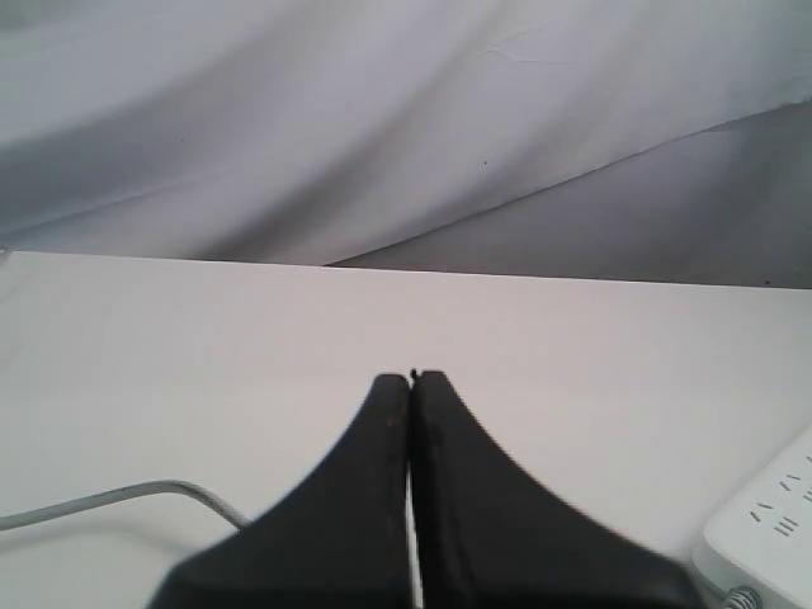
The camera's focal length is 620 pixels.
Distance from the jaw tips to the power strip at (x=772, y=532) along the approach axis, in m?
Approximately 0.175 metres
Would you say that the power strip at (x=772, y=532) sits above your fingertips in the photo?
No
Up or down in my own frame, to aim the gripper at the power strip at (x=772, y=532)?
Down
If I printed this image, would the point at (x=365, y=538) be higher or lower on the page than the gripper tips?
Lower
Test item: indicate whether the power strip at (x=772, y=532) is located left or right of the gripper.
Right
